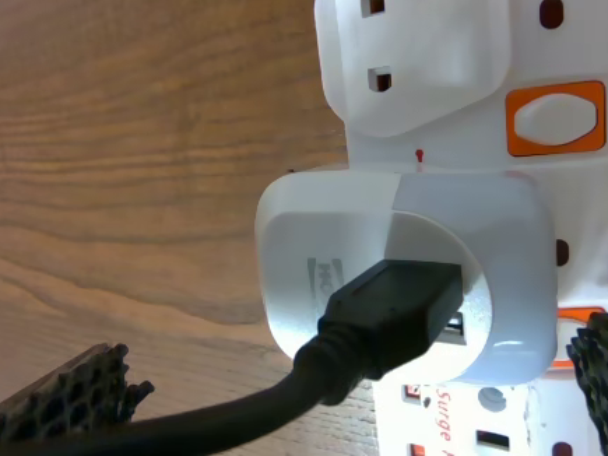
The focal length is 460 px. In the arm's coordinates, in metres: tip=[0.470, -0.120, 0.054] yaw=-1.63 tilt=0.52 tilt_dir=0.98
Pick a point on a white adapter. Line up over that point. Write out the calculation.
White adapter: pixel (309, 255)
Going straight down, the gripper lands at: (421, 274)
Offset right in the picture ≈ -0.010 m
Offset up in the picture ≈ 0.021 m
Picture right, in the arm's axes = (cos(yaw), sin(yaw)) = (cos(-1.63), sin(-1.63)) = (-0.059, -0.998)
Picture up, in the arm's axes = (-sin(yaw), cos(yaw)) = (0.998, -0.059)
Move = offset right × picture right + offset up × picture up = -0.010 × (-0.059, -0.998) + 0.021 × (0.998, -0.059) = (0.022, 0.009) m
Goal = tip + move = (0.470, -0.120) + (0.022, 0.009) = (0.492, -0.111) m
Distance to move = √(0.022² + 0.009²) = 0.024 m
Lined up before the move (within 0.02 m)? 0.024 ≥ 0.02, so no
